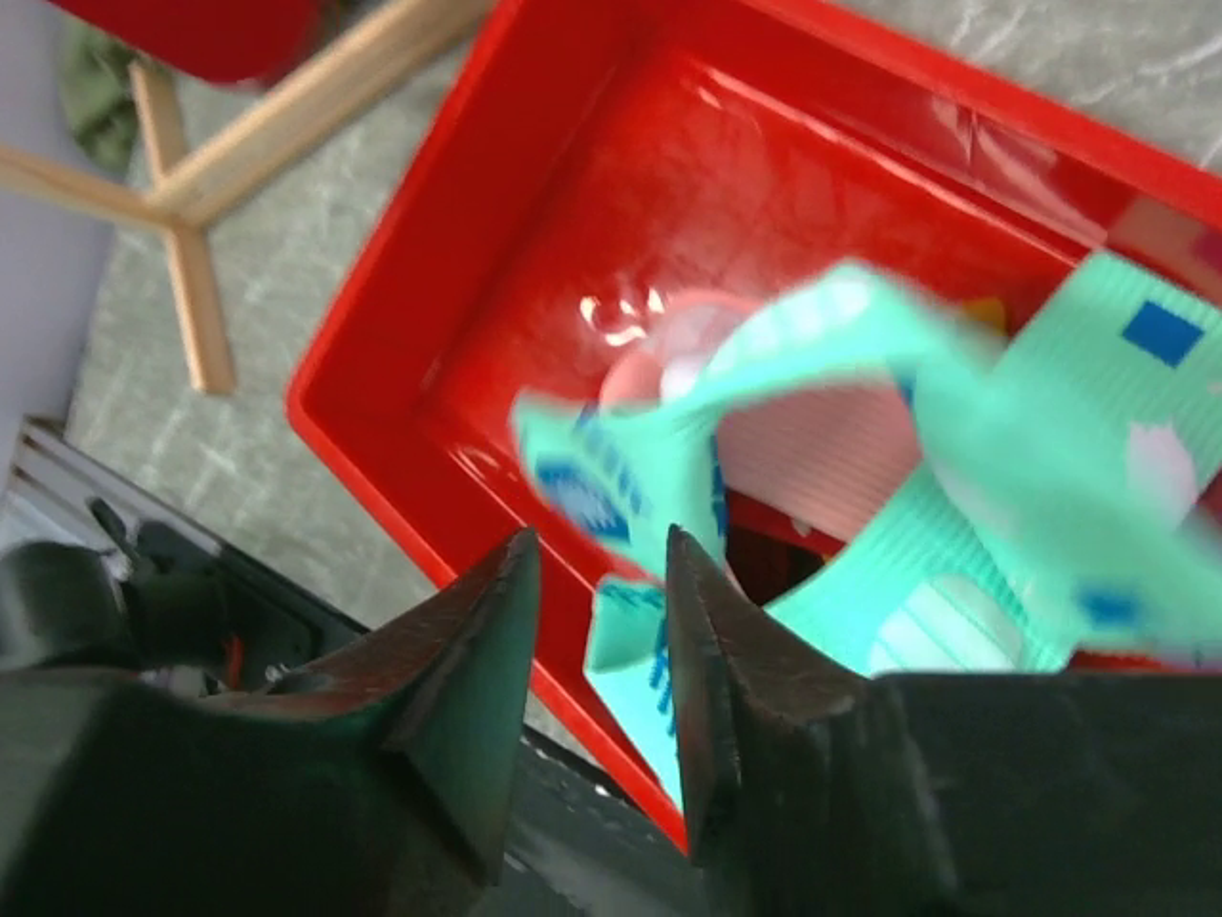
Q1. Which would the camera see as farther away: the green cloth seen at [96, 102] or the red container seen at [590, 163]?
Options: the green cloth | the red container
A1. the green cloth

